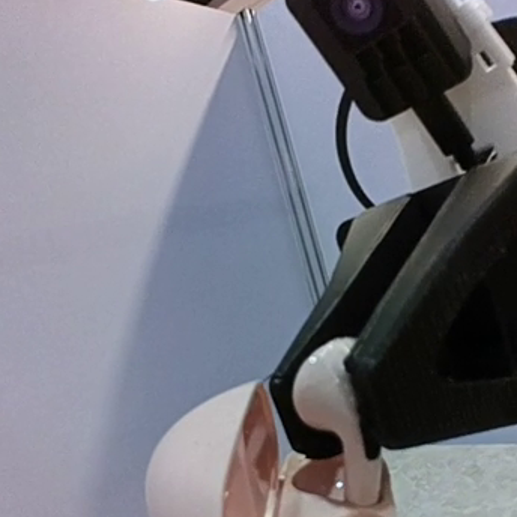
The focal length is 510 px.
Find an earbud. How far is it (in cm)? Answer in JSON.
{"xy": [323, 396], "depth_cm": 8.0}
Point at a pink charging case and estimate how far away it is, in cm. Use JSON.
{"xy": [236, 516], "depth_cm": 6.9}
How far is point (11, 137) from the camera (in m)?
0.562
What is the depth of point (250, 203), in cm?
91.1
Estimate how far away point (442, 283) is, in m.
0.087
